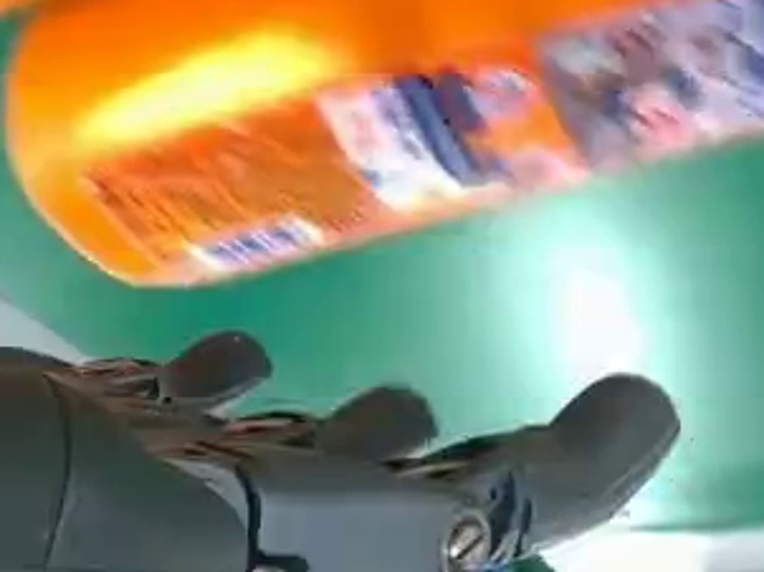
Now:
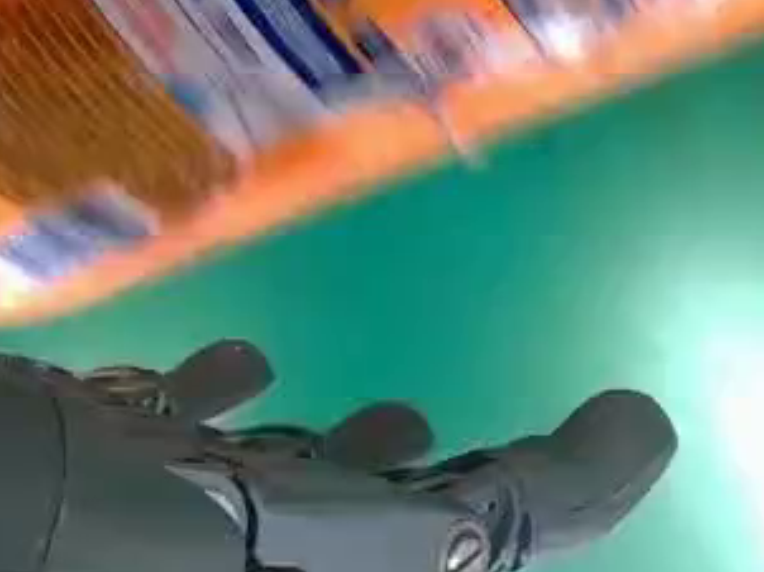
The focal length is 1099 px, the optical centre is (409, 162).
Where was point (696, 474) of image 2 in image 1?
[582, 380]
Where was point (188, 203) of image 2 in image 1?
[346, 228]
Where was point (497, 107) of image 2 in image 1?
[552, 194]
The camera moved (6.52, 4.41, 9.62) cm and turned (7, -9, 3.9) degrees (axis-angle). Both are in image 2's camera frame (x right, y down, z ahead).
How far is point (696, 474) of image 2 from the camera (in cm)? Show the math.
Match in image 1: (582, 380)
Lens distortion: small
Without the rotation = (582, 380) rotated by (-7, 9, -3.9) degrees = (795, 516)
Parallax in x = 795 − 696 = 99 px
Pixels from centre = 795 − 409 = 386 px
Depth = (focal length × move right − pixels from centre × move ahead) / parallax = (1099 × 6.52 − 386 × 9.62) / 99 = (7165.48 − 3713.32) / 99 = 3452.16 / 99 = 34.9 cm
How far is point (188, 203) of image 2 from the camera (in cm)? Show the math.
Match in image 1: (346, 228)
Lens distortion: small
Without the rotation = (346, 228) rotated by (-7, 9, -3.9) degrees = (529, 363)
Parallax in x = 529 − 188 = 341 px
Pixels from centre = 529 − 409 = 120 px
Depth = (focal length × move right − pixels from centre × move ahead) / parallax = (1099 × 6.52 − 120 × 9.62) / 341 = (7165.48 − 1154.4) / 341 = 6011.08 / 341 = 17.6 cm
